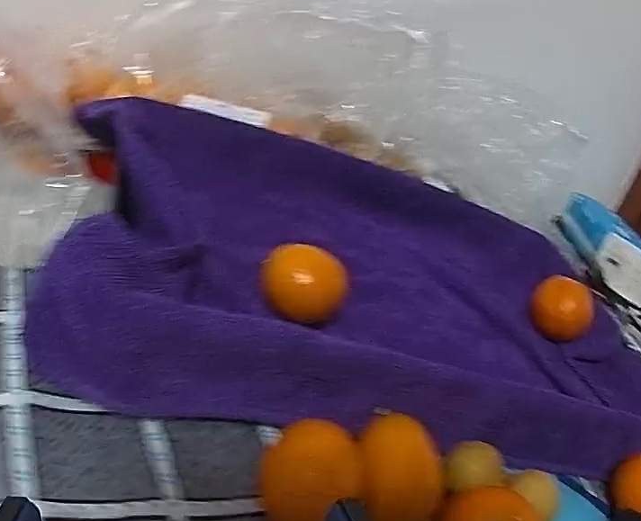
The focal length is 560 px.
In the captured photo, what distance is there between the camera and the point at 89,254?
0.528ft

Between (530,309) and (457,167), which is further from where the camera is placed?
(457,167)

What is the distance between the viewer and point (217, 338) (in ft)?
0.530

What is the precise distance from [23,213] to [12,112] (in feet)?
0.165

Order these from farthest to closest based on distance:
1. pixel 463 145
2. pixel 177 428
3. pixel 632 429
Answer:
pixel 463 145 → pixel 632 429 → pixel 177 428

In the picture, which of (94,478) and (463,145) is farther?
(463,145)

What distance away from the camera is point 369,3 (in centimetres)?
44.7

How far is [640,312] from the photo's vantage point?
1.795 feet

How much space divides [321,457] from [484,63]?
1.653 ft

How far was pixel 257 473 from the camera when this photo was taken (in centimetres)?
16.7

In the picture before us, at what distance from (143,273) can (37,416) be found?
0.186 ft

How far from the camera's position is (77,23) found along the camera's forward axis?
380 mm

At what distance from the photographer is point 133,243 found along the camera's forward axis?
6.99 inches

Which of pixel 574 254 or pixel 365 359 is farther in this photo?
pixel 574 254

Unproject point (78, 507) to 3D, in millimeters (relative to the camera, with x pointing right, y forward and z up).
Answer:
(-64, 128, -66)

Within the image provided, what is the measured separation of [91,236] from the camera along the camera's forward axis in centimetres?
16.7

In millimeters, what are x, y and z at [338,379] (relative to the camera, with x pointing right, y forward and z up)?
(6, 179, -38)

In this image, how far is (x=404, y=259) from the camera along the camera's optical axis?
1.118ft

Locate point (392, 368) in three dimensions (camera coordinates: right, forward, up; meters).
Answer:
(0.025, 0.184, -0.035)

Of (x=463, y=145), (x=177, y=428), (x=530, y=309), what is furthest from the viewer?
(x=463, y=145)

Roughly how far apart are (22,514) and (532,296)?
33.9cm

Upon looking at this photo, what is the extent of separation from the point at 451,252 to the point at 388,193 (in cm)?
6.3

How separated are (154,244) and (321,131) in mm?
220
